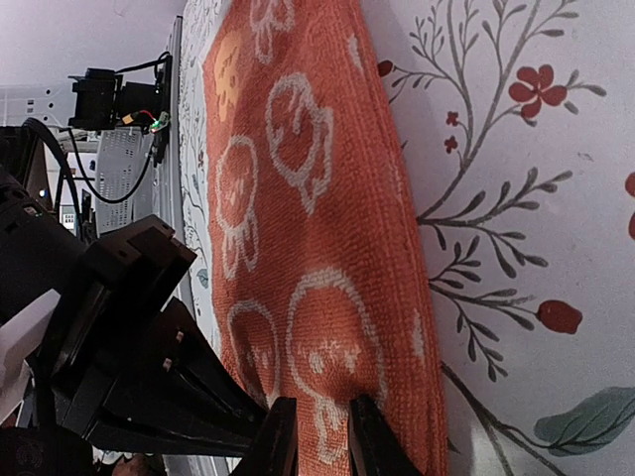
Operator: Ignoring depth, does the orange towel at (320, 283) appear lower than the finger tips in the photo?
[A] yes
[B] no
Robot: B
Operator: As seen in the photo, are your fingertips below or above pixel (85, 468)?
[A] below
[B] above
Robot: B
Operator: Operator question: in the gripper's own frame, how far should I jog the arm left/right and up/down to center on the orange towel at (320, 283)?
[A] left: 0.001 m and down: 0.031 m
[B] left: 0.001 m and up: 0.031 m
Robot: B
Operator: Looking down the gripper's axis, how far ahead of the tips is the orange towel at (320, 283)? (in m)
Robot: 0.024 m
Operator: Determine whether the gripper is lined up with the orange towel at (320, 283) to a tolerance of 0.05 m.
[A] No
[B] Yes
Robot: B
